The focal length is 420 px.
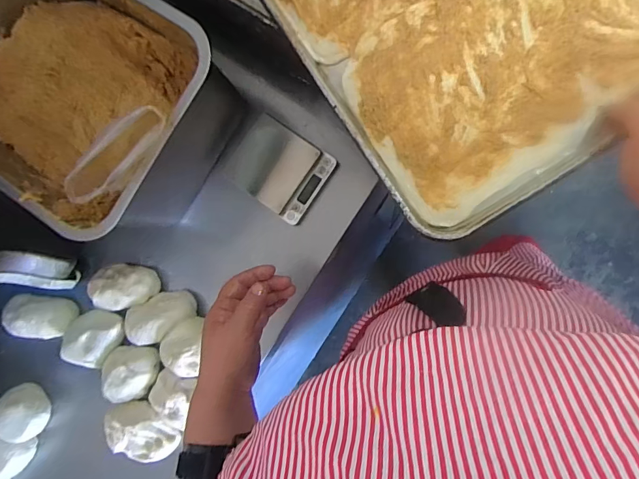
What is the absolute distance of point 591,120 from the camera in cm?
33.6

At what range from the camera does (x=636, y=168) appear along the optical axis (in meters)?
0.27

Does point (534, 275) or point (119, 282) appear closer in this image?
point (534, 275)

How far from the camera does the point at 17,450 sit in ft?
1.98

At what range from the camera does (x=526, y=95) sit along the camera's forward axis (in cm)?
34.9

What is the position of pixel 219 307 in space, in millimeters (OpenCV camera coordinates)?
(-97, 68, 437)

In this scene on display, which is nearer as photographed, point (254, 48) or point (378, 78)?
point (378, 78)

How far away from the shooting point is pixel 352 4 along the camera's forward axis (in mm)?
385

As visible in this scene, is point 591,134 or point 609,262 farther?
point 609,262

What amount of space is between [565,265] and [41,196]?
128.4 centimetres

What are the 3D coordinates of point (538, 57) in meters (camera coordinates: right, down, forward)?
(0.194, -0.161, 0.347)

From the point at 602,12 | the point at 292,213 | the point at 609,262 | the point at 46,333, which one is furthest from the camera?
the point at 609,262

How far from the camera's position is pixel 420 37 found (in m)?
0.37

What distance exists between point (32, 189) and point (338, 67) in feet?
1.17

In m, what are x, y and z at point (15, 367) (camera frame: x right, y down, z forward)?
(-0.447, 0.192, 0.685)

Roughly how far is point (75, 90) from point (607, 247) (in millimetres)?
1327

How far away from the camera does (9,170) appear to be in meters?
0.55

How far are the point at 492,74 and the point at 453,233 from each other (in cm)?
14.8

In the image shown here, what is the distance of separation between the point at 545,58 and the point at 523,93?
1.40 inches

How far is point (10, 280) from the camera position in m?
0.54

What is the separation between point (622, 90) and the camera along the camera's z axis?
327 mm

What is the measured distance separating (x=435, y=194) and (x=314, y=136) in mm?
258

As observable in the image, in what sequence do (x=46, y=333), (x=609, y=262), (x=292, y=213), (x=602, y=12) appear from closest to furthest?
(x=602, y=12) < (x=292, y=213) < (x=46, y=333) < (x=609, y=262)
